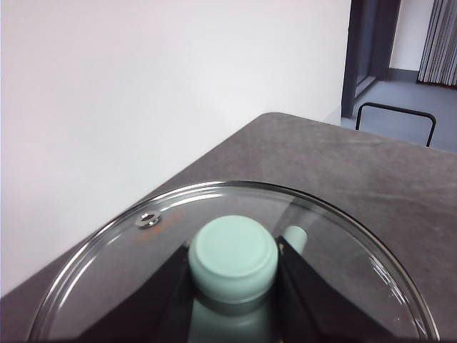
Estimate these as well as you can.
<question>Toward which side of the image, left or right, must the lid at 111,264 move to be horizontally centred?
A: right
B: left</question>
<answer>A</answer>
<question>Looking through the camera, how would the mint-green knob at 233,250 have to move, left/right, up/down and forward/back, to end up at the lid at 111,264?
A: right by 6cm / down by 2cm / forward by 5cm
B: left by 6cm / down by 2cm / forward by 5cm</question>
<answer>B</answer>
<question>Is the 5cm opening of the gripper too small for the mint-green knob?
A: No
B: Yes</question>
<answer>A</answer>
